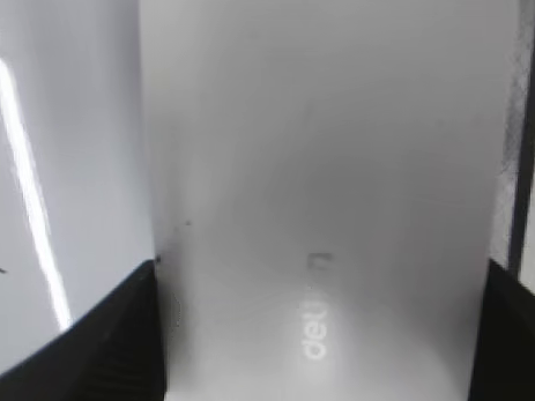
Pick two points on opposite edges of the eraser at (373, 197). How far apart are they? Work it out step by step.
Actual size ≈ 5.7 cm
Opposite edges: (154, 197), (493, 197)
Size in the image = 493 - 154 = 339 px
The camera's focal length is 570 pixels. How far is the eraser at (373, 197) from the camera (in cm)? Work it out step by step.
Distance from the camera = focal length * actual size / size in the image = 570 * 5.7 / 339 = 9.6 cm
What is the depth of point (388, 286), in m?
0.098
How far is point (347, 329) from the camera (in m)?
0.101
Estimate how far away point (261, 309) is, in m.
0.099
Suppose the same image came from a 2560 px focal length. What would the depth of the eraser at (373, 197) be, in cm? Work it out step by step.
Distance from the camera = focal length * actual size / size in the image = 2560 * 5.7 / 339 = 43.0 cm
